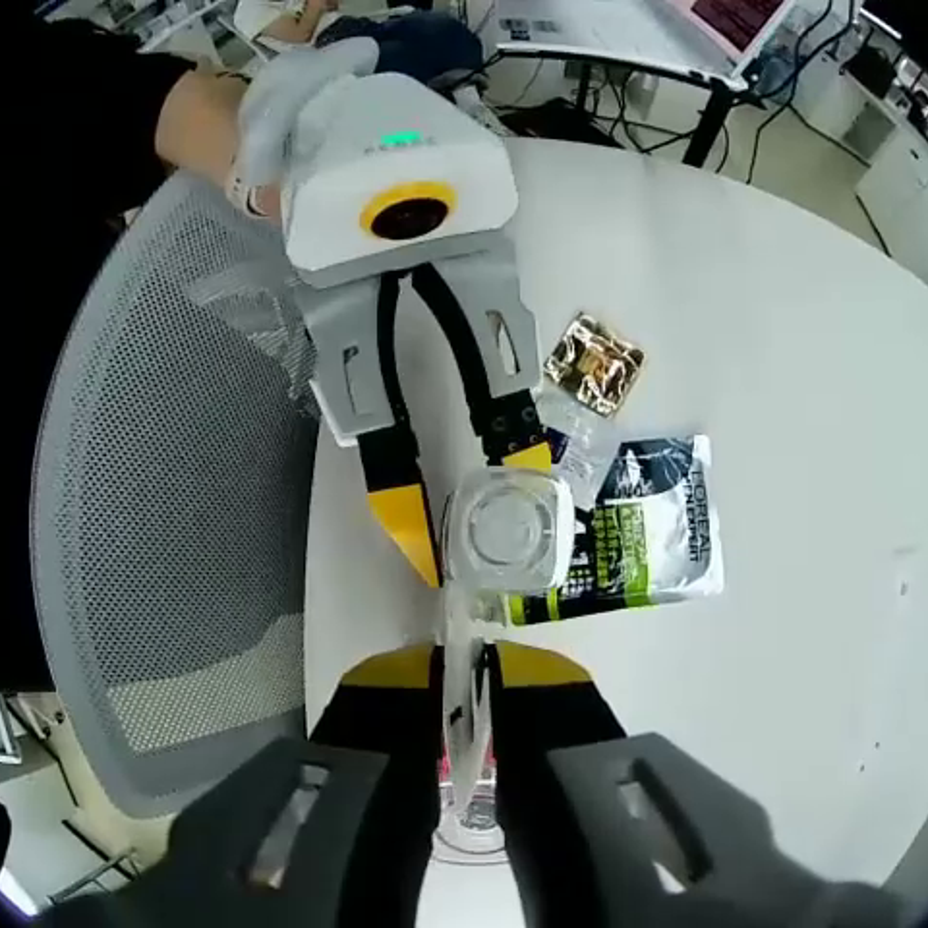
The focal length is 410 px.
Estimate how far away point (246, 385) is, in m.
0.252
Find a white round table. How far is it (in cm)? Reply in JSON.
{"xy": [783, 385], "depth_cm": 27.5}
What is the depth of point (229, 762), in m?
0.181
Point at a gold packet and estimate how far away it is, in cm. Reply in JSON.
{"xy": [598, 368], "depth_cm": 28.0}
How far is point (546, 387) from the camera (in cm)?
27.9
